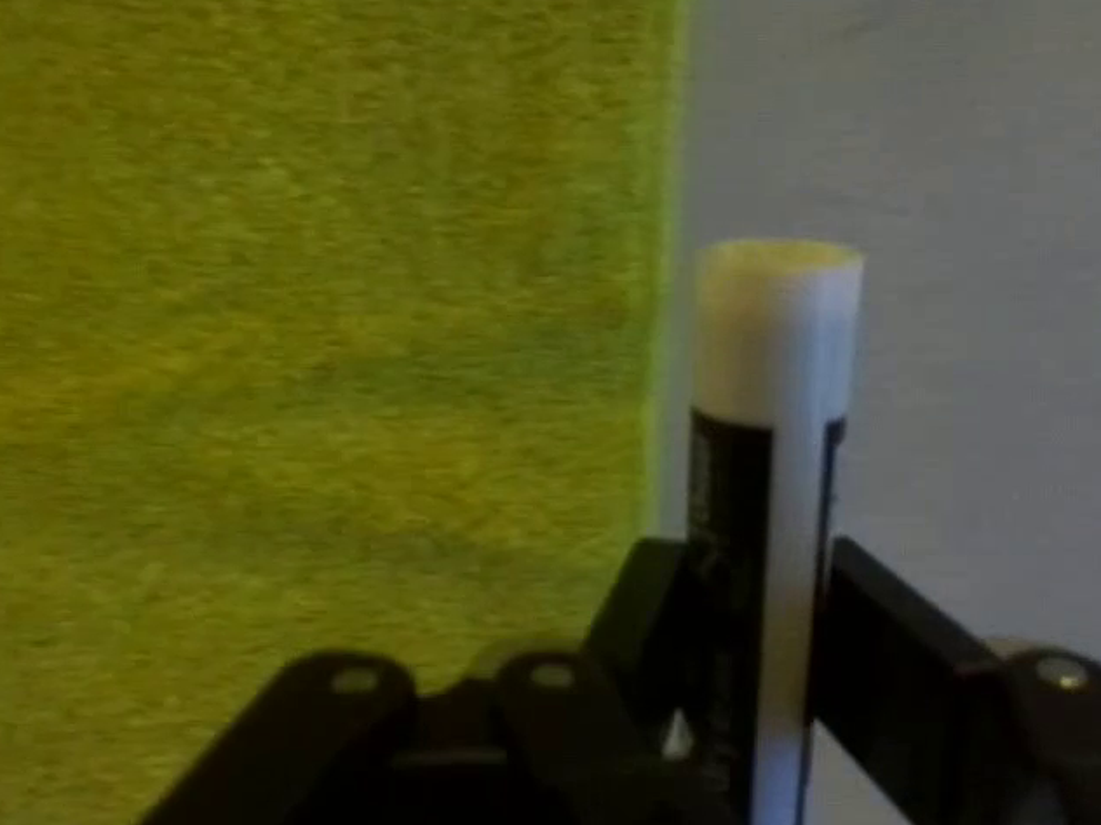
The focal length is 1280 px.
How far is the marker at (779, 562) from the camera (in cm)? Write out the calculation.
Actual size ~ 1.6 cm
Edge pixels: (691, 553), (828, 567)
Size in the image = sqrt((828 - 691)**2 + (567 - 553)**2) = 138 px
Depth = focal length * actual size / size in the image = 1280 * 1.6 / 138 = 14.8 cm
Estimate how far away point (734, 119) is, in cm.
22.3
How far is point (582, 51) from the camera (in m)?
0.222
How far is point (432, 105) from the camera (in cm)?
22.8
